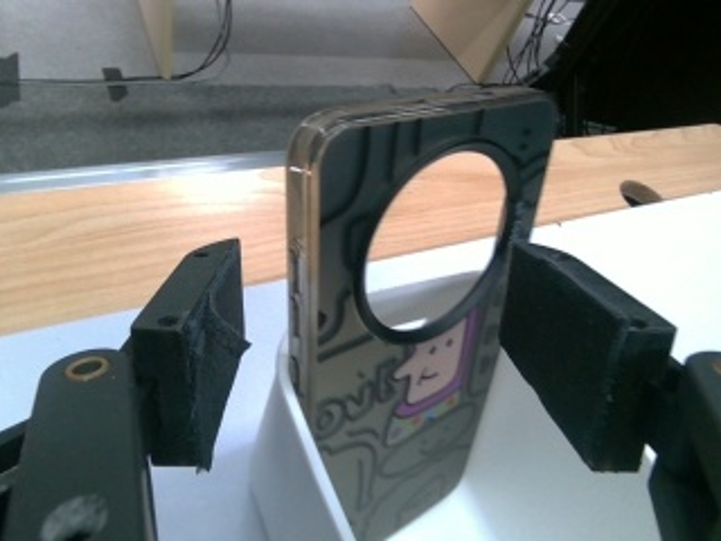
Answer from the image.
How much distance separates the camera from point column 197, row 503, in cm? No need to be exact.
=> 19 cm
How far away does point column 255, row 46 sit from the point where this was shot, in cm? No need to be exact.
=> 165 cm
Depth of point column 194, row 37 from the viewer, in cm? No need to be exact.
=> 149 cm
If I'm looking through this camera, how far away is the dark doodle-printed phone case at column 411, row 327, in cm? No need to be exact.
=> 14 cm
